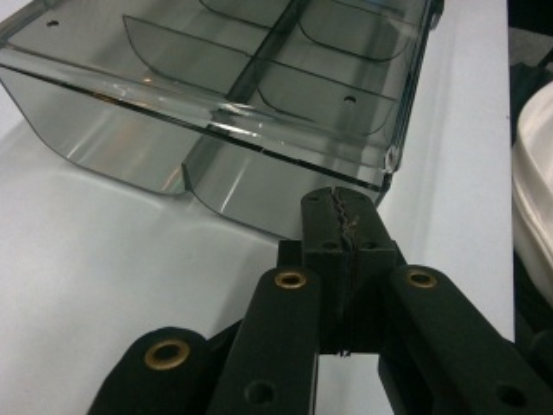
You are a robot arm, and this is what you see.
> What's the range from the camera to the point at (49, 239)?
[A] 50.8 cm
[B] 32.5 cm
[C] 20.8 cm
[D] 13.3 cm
[D]
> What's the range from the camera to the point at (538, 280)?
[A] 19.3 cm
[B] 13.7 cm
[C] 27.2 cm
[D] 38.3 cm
[A]
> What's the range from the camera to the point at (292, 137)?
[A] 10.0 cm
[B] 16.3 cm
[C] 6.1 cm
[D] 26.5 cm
[A]
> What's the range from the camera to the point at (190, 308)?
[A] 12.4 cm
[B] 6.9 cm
[A]
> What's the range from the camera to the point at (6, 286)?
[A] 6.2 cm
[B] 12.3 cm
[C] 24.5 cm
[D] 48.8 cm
[B]
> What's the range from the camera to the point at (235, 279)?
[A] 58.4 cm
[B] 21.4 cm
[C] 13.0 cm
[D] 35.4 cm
[C]
